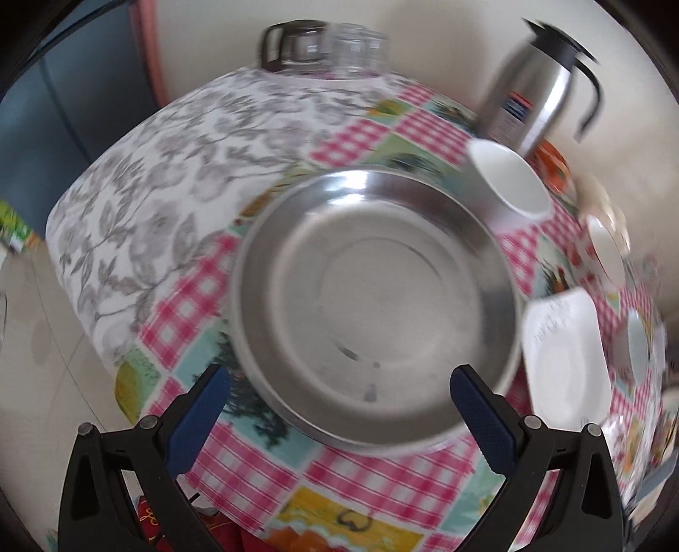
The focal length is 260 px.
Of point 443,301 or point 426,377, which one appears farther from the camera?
point 443,301

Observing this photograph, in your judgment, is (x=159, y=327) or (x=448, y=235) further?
(x=448, y=235)

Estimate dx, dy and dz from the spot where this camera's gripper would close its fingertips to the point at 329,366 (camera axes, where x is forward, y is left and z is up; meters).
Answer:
(0.054, 0.006, -0.020)

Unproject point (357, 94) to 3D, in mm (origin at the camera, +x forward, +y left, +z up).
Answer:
(346, -33, 334)

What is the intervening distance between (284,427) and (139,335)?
0.145 m

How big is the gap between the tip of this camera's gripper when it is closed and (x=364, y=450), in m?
0.065

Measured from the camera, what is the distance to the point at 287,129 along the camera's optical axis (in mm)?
285

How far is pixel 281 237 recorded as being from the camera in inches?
8.18

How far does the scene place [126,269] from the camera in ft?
0.637

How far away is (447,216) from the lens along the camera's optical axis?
9.06 inches

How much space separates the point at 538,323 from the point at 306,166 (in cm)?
29.1

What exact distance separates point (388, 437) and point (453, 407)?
5.8 centimetres

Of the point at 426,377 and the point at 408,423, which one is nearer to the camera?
the point at 408,423

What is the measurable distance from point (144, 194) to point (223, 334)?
0.209m

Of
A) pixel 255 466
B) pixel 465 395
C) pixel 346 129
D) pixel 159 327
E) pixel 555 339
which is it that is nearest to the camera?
pixel 465 395

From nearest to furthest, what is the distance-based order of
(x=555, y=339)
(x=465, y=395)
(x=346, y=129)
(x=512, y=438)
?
(x=512, y=438) → (x=465, y=395) → (x=555, y=339) → (x=346, y=129)

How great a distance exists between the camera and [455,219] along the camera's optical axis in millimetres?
227

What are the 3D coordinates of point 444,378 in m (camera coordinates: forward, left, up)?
(0.190, -0.085, -0.070)

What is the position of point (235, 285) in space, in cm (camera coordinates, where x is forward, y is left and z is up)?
(16.5, 6.9, 0.4)

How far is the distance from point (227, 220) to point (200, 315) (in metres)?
0.094

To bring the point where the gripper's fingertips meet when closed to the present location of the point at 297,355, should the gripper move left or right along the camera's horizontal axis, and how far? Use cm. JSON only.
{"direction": "left", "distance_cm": 2.9}

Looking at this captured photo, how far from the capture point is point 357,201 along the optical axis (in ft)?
0.772

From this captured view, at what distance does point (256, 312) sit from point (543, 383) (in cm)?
27.7

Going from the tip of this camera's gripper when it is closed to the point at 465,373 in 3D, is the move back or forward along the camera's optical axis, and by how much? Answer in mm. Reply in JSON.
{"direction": "back", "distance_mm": 41}

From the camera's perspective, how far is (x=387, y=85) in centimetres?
37.8

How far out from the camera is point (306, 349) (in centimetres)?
18.7

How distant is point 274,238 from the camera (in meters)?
0.202
